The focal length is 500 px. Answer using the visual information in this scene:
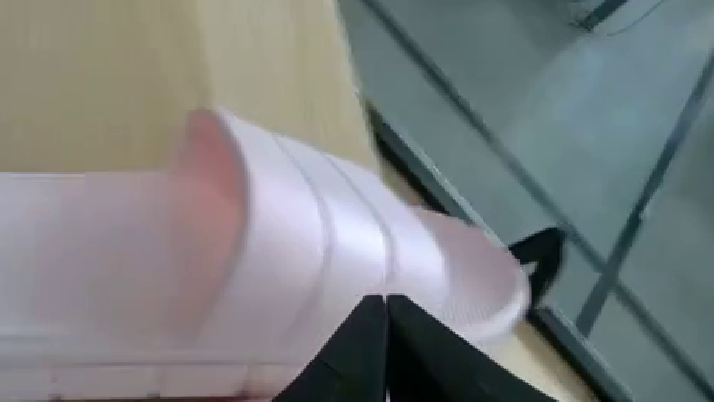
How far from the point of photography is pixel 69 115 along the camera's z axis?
21.0cm

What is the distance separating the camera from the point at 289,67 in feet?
0.928

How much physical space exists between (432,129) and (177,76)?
5.666 feet

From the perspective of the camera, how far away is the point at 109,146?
21.3 cm

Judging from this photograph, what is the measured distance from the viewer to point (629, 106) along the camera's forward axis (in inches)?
108.94

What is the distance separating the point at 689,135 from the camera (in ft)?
9.780

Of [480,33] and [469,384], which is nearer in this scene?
[469,384]

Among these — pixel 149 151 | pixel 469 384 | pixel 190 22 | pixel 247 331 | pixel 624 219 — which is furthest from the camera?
pixel 624 219

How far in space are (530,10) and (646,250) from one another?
52.53 inches

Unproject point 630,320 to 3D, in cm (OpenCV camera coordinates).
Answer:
(112.1, 49.1, 205.0)

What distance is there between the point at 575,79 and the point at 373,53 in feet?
4.063

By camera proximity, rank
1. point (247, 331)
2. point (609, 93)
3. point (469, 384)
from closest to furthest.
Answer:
1. point (469, 384)
2. point (247, 331)
3. point (609, 93)

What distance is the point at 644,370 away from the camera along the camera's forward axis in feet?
6.446

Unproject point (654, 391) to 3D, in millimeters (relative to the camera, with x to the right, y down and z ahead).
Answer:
(1162, 748, 1938)

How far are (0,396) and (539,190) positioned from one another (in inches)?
84.65

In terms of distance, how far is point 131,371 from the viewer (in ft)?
0.440

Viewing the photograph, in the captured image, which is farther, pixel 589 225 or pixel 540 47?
pixel 540 47

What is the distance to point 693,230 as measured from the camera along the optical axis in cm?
257.7

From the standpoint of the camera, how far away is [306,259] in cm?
13.8

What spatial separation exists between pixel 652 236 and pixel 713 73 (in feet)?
6.042

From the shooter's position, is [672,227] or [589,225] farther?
[672,227]

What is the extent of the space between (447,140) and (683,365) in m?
1.394

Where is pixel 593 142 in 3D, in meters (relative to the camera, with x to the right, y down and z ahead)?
(1.134, -0.280, 2.454)
